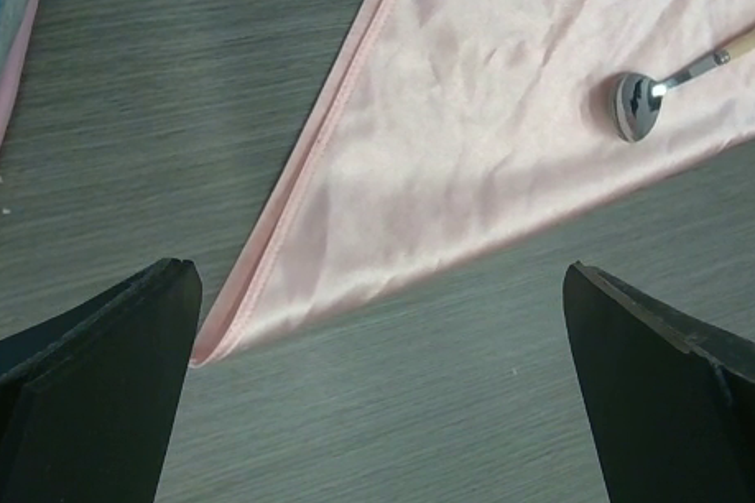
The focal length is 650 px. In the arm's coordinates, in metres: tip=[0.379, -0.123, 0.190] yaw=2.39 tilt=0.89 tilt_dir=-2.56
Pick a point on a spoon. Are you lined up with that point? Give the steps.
Spoon: at (640, 94)
Where the gripper would land if lowered straight down: (285, 227)
Gap right in the picture ≈ 0.204 m
Gap up in the picture ≈ 0.072 m
Picture right, in the arm's axes = (cos(yaw), sin(yaw)) = (cos(2.39), sin(2.39)) = (-0.731, 0.683)
Picture up, in the arm's axes = (-sin(yaw), cos(yaw)) = (-0.683, -0.731)
Move = gap right · picture right + gap up · picture up = 0.204 · (-0.731, 0.683) + 0.072 · (-0.683, -0.731) = (-0.198, 0.087) m
Target = tip + move = (0.379, -0.123) + (-0.198, 0.087) = (0.181, -0.036) m
Length of the move = √((-0.198)² + 0.087²) = 0.216 m
Lined up (within 0.02 m)? 0.216 ≥ 0.02, so no
